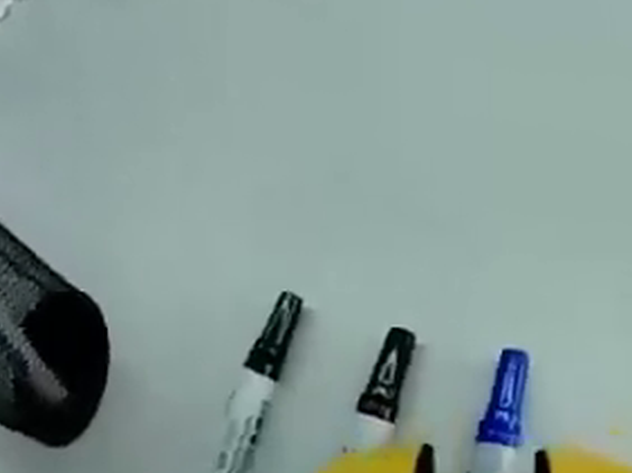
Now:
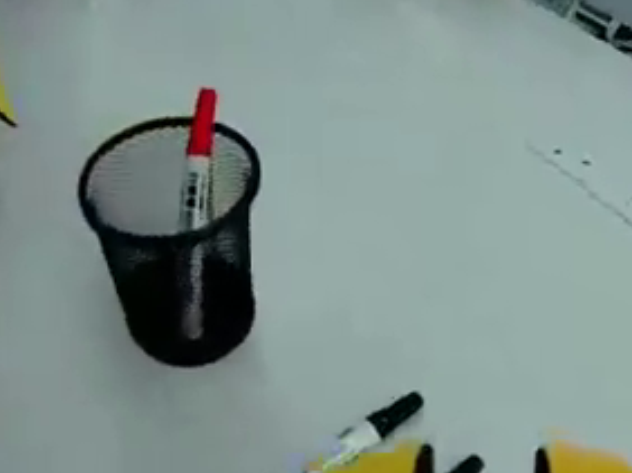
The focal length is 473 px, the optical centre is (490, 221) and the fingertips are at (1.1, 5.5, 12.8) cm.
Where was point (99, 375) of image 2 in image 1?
out of view
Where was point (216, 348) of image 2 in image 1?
[91, 396]
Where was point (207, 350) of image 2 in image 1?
[86, 405]
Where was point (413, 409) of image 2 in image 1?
[293, 315]
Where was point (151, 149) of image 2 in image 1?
out of view
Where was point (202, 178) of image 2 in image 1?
out of view
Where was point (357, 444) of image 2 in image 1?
[251, 407]
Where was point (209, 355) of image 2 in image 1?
[90, 407]
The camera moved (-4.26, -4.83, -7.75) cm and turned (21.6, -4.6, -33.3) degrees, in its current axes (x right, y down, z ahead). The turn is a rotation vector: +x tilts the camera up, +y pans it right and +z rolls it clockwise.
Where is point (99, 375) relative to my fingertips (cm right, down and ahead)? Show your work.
Match in image 1: out of view, so can't triangulate
Depth by eye ≈ 17.1 cm
Right of the camera ≈ -20.2 cm
Down from the camera ≈ 8.0 cm
Offset = (right, down, depth) - fingertips = (-20.2, 8.0, 17.1) - (1.1, 5.5, 12.8) = (-21.3, 2.5, 4.3) cm
If I closed now, would that point be between the fingertips? no
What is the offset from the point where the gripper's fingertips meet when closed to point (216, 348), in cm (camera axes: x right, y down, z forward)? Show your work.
Match in image 1: (91, 396)
Lens distortion: too large to triangulate
Depth by eye ≈ 20.2 cm
Right of the camera ≈ -13.8 cm
Down from the camera ≈ 6.4 cm
Offset = (right, down, depth) - fingertips = (-13.8, 6.4, 20.2) - (1.1, 5.5, 12.8) = (-14.9, 0.9, 7.4) cm
If I closed now, would that point be between the fingertips? no
